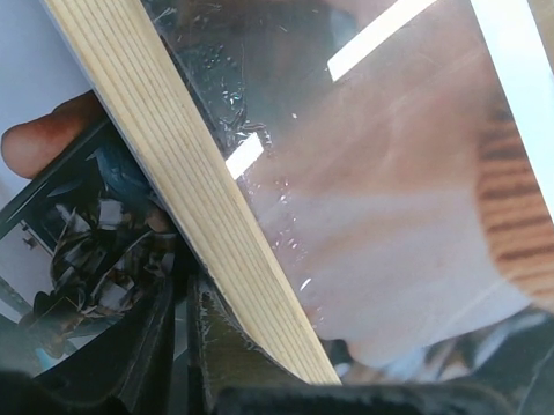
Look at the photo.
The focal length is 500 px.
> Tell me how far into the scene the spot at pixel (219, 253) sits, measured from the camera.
Seen from the camera, the spot at pixel (219, 253) lies at a depth of 13.3 centimeters.
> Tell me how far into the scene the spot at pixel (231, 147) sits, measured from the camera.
Seen from the camera, the spot at pixel (231, 147) lies at a depth of 14.3 centimeters.
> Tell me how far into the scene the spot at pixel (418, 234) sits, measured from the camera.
Seen from the camera, the spot at pixel (418, 234) lies at a depth of 18.0 centimeters.
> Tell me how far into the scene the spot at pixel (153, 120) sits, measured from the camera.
Seen from the camera, the spot at pixel (153, 120) lies at a depth of 11.6 centimeters.
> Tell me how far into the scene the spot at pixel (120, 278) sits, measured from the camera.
Seen from the camera, the spot at pixel (120, 278) lies at a depth of 14.1 centimeters.
